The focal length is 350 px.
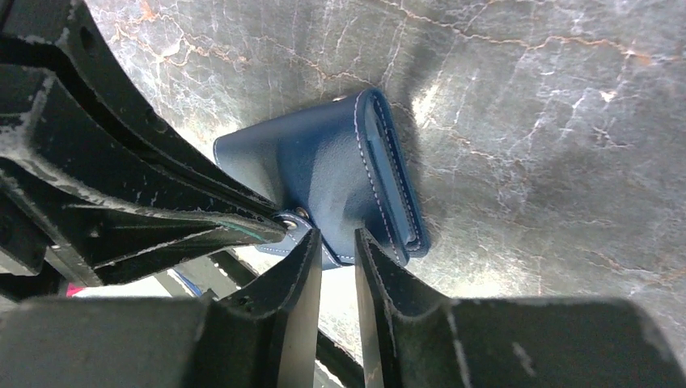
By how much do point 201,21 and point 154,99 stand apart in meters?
0.087

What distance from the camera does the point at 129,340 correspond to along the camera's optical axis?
0.103ft

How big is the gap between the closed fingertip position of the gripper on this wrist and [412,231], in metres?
0.031

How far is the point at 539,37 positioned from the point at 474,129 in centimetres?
3.3

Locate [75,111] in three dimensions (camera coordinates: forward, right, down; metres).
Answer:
(0.083, -0.064, -0.020)

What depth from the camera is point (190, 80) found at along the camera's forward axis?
0.212 metres

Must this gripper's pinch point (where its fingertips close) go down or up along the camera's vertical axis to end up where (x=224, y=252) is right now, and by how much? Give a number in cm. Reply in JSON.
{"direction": "down", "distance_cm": 2.9}

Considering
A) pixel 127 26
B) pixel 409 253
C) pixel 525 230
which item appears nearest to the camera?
pixel 525 230

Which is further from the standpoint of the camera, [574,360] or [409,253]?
[409,253]

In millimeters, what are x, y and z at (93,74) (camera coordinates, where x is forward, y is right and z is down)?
(93, -66, -32)

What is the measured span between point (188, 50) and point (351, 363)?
22.1 centimetres

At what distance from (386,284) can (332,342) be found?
16.9cm

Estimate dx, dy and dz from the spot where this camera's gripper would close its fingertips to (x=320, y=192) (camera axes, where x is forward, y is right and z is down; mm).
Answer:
(5, -8, -18)

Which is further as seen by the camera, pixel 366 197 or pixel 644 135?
pixel 366 197

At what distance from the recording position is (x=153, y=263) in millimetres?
150

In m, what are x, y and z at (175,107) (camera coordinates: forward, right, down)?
(0.234, -0.112, -0.059)

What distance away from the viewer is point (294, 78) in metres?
0.162

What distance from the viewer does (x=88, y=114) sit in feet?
0.313

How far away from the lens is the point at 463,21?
11.1cm

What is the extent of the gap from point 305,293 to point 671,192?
0.104 metres

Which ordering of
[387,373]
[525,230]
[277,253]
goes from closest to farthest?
[387,373] → [525,230] → [277,253]

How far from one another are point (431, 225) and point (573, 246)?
51 millimetres

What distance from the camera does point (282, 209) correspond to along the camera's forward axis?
0.562ft

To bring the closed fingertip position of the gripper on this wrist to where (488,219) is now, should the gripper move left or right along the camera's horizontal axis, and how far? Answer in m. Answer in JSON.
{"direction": "right", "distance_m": 0.057}

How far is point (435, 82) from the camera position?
123 mm

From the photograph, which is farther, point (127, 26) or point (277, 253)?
point (127, 26)

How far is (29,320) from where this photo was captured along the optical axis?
3.3 centimetres
